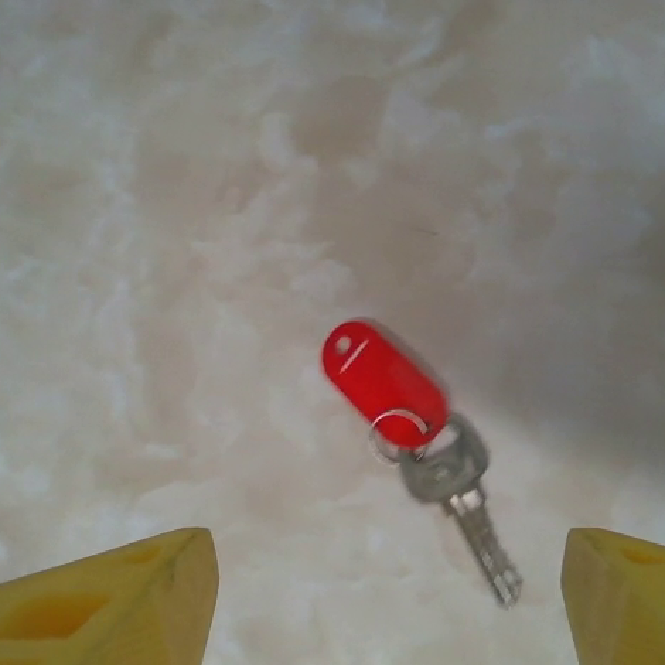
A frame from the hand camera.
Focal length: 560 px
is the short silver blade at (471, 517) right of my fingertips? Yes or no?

Yes

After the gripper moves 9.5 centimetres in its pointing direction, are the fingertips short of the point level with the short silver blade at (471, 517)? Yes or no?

No

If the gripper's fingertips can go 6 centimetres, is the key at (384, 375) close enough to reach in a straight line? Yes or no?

No

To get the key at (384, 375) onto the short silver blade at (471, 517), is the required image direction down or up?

Down

